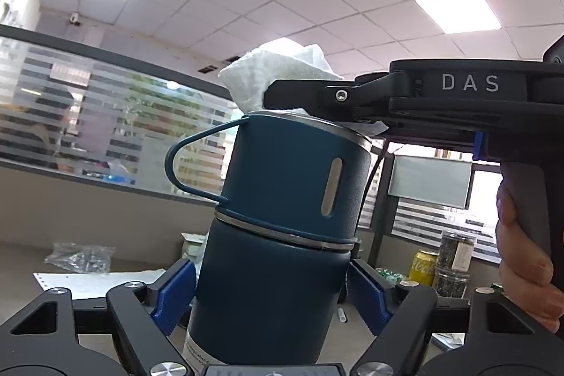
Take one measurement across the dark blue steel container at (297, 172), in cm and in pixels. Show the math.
Real size ≈ 4.1 cm
Edge pixels: (254, 223), (280, 112)
Size in pixels = √((280 − 254)² + (223 − 112)²) = 114 px
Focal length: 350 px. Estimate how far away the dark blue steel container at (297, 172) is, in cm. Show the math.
Distance = focal length × real size ÷ size in pixels = 350 × 4.1 ÷ 114 = 12.6 cm
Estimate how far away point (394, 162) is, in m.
0.950
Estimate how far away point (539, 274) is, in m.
0.117
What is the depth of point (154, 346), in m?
0.068
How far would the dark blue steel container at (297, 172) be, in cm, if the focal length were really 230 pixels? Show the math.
Distance = focal length × real size ÷ size in pixels = 230 × 4.1 ÷ 114 = 8.3 cm
